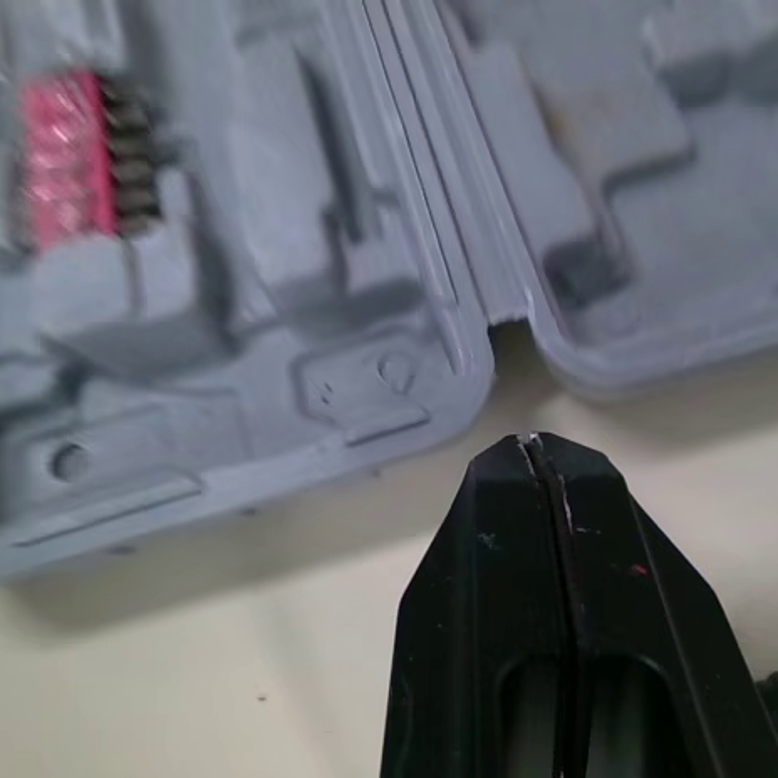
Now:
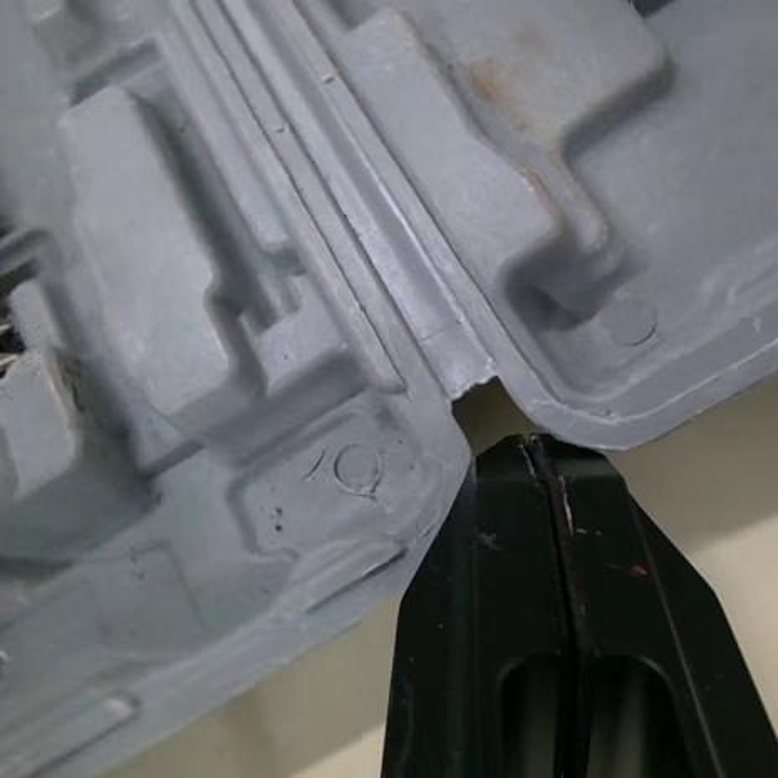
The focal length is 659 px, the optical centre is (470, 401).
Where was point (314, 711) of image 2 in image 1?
[282, 531]
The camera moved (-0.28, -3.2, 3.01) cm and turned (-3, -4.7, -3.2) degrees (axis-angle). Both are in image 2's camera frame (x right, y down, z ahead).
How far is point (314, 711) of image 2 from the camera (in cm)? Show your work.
In image 1: (282, 531)
Lens distortion: small
With the camera's turn undone = (282, 531) rotated by (3, 4.7, 3.2) degrees = (335, 484)
Disparity in y = 484 - 711 = -227 px
Pixels from centre = 484 - 401 = 83 px
Depth = (focal length * move down - pixels from centre * move ahead) / disparity = (659 * (-3.2) - 83 * 3.01) / (-227) = (-2108.8 - 249.83) / (-227) = -2358.63 / (-227) = 10.4 cm
